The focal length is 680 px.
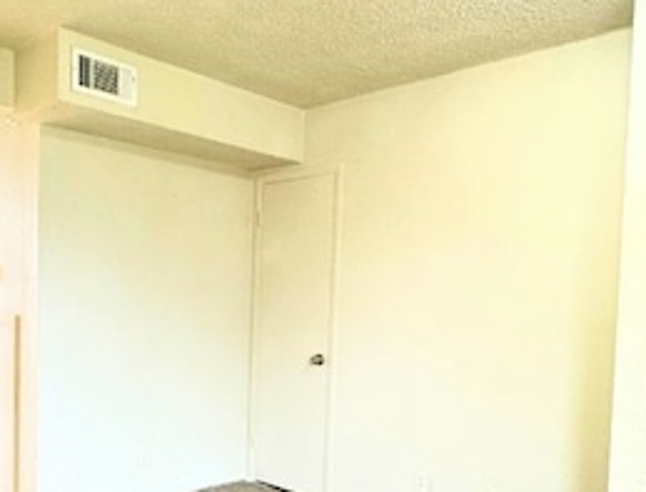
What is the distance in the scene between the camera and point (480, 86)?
3829mm

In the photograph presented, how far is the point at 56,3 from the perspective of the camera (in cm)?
315

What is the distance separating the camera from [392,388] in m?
3.99

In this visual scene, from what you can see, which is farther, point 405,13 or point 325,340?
point 325,340

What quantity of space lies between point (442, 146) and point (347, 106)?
0.77 metres

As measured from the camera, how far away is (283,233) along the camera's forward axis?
474 cm

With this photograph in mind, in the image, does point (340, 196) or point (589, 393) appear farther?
point (340, 196)

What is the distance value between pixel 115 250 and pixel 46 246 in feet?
1.47

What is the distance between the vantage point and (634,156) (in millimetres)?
2678

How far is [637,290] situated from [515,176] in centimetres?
118

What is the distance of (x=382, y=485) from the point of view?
13.0ft

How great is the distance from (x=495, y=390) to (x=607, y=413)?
567 millimetres

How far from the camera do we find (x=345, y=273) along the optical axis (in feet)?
14.2

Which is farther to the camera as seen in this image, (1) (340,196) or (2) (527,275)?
(1) (340,196)

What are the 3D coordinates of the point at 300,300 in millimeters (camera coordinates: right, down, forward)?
(-162, 393, 4565)

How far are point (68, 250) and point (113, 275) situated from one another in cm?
32

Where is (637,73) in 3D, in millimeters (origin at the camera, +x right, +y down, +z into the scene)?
(1136, -600, 2706)

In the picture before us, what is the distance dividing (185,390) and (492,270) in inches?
83.4

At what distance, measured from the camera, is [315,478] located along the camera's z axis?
4.32 meters

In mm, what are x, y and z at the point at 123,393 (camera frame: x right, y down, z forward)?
(-1238, 922, 4059)

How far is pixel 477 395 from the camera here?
3638 millimetres
